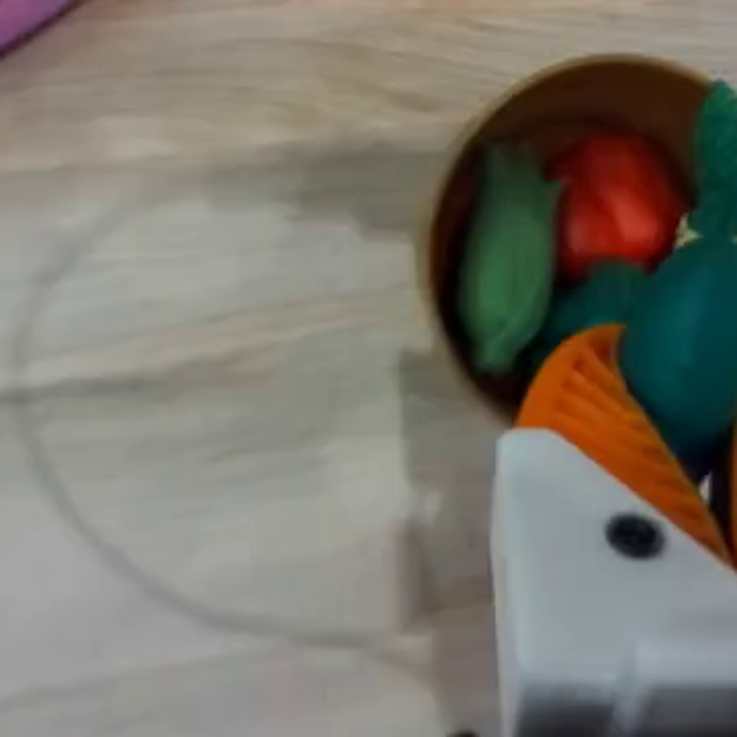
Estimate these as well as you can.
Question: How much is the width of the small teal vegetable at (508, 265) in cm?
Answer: 3.7 centimeters.

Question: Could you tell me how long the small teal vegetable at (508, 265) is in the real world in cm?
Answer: 9.3 centimeters.

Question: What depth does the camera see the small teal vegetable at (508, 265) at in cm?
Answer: 29.7 centimeters.

